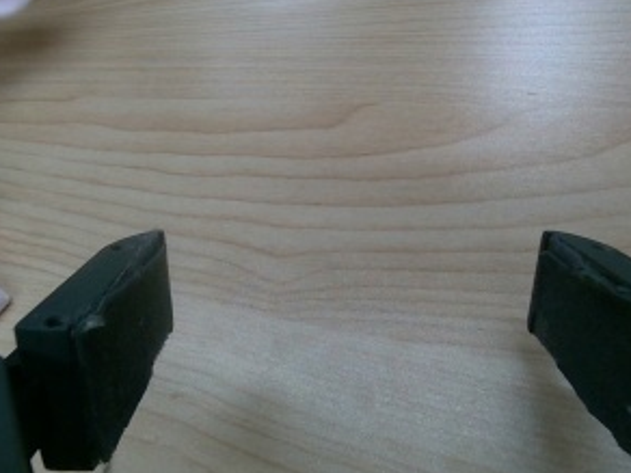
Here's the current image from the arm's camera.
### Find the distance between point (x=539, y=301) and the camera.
~9.1 cm

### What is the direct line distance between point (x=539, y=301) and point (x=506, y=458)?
~3.4 cm

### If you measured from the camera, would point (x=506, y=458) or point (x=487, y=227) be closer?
point (x=506, y=458)

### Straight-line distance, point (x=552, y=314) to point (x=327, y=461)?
~5.6 cm

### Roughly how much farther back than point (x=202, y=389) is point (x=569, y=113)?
~2.8 cm

